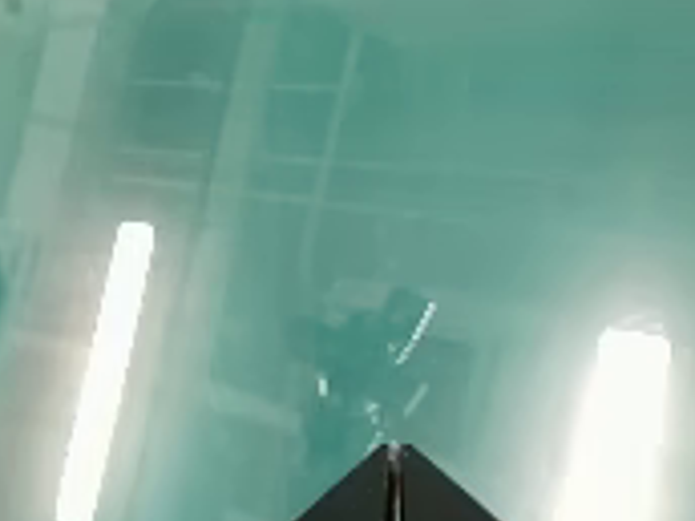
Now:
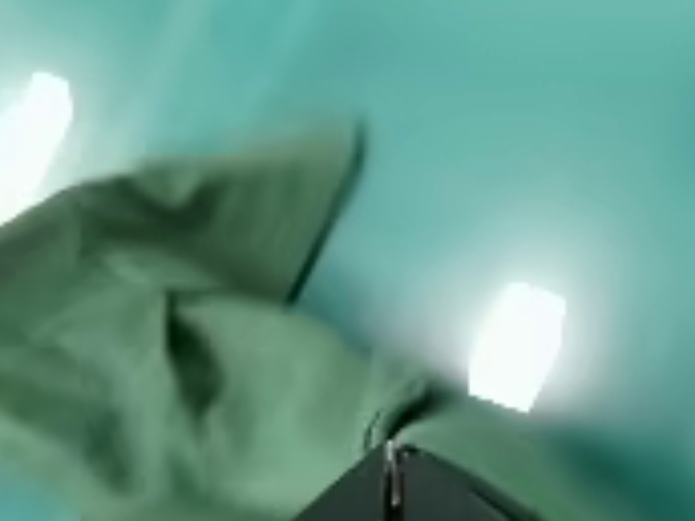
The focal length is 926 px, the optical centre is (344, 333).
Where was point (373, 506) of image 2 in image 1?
on the gripper
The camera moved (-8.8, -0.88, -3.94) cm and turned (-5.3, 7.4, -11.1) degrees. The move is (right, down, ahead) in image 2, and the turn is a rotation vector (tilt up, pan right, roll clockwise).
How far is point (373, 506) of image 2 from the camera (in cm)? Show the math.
Match in image 1: it moves with the camera, so can't triangulate
Depth by eye: about 13.8 cm
